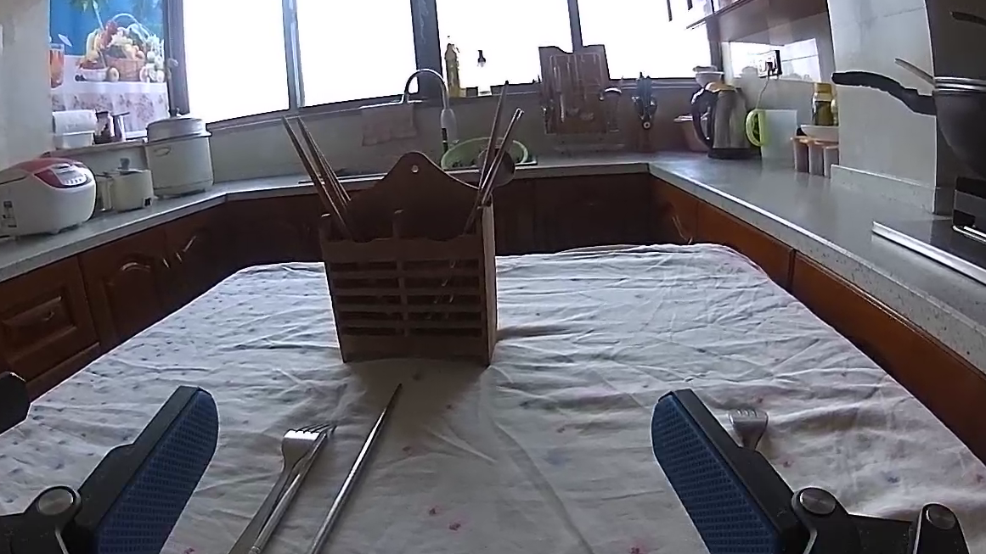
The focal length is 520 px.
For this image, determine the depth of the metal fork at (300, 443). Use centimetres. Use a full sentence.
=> The metal fork at (300, 443) is at a depth of 32.7 cm.
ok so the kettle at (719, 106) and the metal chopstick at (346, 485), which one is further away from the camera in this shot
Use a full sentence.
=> Between the kettle at (719, 106) and the metal chopstick at (346, 485), the more distant from the lens is the kettle.
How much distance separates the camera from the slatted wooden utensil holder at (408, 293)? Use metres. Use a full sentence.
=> The range from the camera to the slatted wooden utensil holder at (408, 293) is 0.453 m.
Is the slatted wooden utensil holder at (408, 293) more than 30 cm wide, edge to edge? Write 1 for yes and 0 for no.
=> 0
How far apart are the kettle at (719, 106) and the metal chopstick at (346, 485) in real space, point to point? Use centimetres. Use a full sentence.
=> As the crow flies, the kettle at (719, 106) to the metal chopstick at (346, 485) is 161.2 cm.
